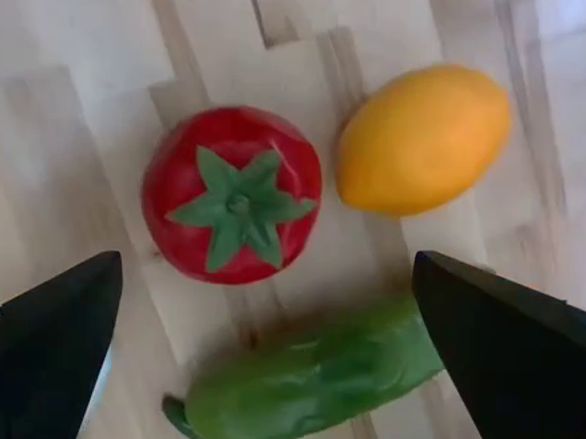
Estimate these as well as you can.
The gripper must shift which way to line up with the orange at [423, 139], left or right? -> right
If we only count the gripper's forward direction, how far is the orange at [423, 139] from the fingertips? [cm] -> ~7.0 cm
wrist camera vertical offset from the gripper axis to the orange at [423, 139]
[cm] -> up 1.8 cm
